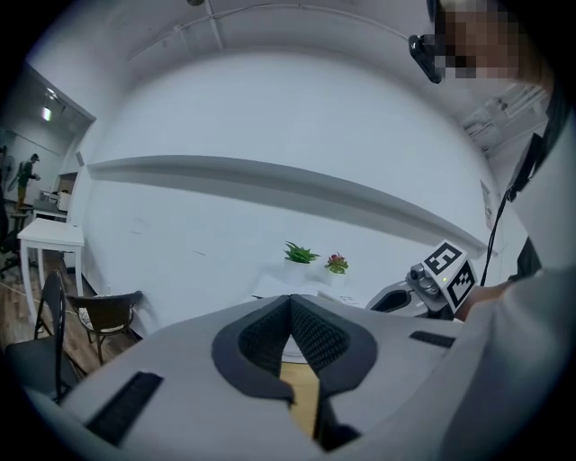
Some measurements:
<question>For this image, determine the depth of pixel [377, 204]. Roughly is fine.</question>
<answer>Around 0.74 m</answer>
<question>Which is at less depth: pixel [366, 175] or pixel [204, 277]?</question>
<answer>Pixel [366, 175]</answer>
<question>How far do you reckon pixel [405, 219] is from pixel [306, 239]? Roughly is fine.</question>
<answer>Around 0.70 m</answer>
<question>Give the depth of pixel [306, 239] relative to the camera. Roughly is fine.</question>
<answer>Around 0.72 m</answer>
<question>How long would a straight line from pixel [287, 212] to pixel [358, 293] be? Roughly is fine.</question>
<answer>Around 0.63 m</answer>
